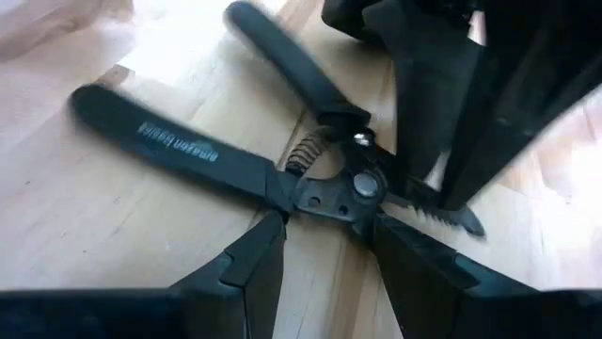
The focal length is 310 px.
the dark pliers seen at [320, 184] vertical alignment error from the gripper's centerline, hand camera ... 1.3cm up
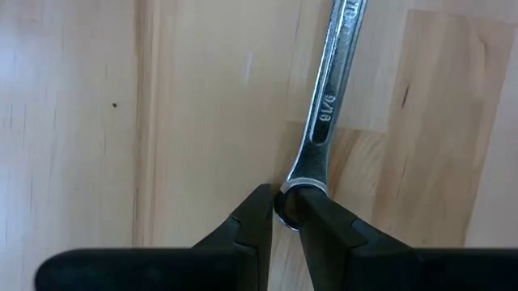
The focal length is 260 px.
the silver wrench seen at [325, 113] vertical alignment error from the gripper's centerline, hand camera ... 3.4cm up
